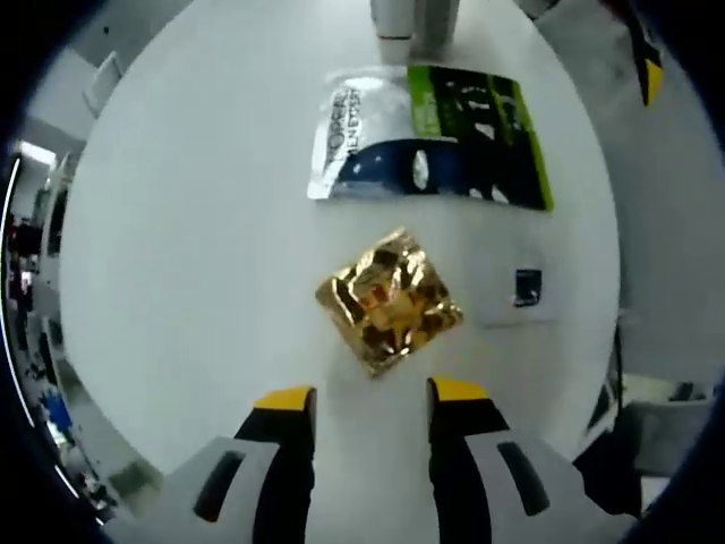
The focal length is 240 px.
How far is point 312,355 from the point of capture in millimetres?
134

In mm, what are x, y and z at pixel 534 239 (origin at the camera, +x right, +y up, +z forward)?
(104, 19, 123)

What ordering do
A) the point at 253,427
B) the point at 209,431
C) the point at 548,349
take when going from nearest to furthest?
the point at 253,427
the point at 548,349
the point at 209,431

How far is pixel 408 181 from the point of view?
130 millimetres

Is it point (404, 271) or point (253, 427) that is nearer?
point (253, 427)

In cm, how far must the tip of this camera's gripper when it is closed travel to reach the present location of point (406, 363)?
2.5

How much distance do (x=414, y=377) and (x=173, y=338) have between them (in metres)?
0.19

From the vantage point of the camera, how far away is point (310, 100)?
0.471 feet

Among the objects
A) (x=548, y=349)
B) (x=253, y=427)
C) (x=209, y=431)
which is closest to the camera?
(x=253, y=427)

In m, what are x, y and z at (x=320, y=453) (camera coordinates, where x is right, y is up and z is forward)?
(-0.034, -0.128, 0.131)

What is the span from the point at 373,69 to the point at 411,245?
145 mm

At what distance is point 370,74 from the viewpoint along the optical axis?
0.456 ft

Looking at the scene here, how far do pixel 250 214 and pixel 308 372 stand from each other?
0.11 meters

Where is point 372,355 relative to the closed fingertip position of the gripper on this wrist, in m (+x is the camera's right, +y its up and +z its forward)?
(0.005, 0.003, 0.005)

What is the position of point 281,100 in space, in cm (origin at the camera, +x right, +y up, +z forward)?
(-6.9, 13.5, 14.7)

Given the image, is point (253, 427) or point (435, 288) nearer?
point (253, 427)

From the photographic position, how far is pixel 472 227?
0.13 metres

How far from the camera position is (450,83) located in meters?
0.13

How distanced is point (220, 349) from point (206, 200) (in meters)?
0.11

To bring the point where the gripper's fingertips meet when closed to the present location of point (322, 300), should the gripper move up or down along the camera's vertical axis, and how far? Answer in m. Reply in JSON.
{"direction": "up", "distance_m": 0.033}

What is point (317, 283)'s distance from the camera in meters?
0.14

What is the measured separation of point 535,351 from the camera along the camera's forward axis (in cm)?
12.0

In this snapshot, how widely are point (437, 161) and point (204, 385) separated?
0.763 feet

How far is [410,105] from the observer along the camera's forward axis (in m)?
0.13

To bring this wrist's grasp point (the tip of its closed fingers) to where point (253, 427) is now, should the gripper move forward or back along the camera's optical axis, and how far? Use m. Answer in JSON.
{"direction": "back", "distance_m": 0.063}

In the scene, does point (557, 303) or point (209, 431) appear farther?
point (209, 431)
